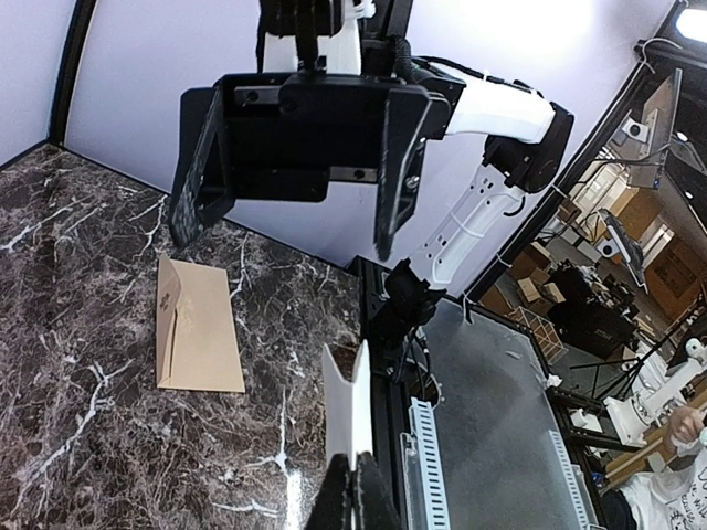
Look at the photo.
If the end effector travels 10 cm straight along where it's pointed, does it stop short of the envelope at (197, 347)?
A: No
B: Yes
Answer:
B: Yes
Do you need to move left to be aligned with the envelope at (197, 347)?
A: Yes
B: No
Answer:
A: Yes
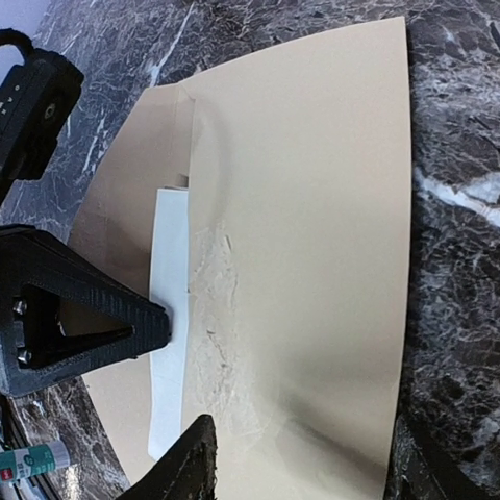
If the end effector travels 15 cm straight along where it's pointed, does it stop short of the envelope at (288, 135)?
A: No
B: Yes
Answer:
A: No
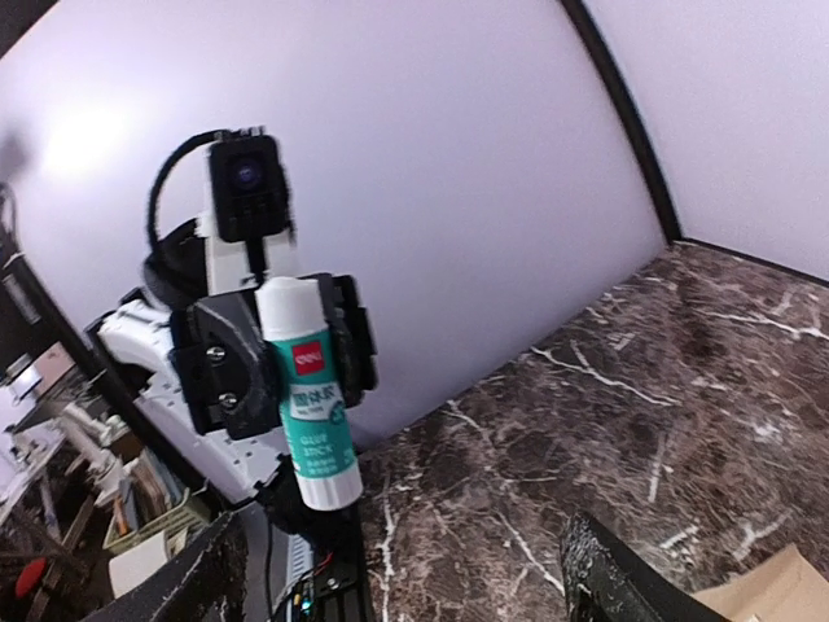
If the end effector travels 20 cm straight along where it's pointed, does it stop short of the small white cap at (289, 301)?
A: Yes
B: No
Answer:
B: No
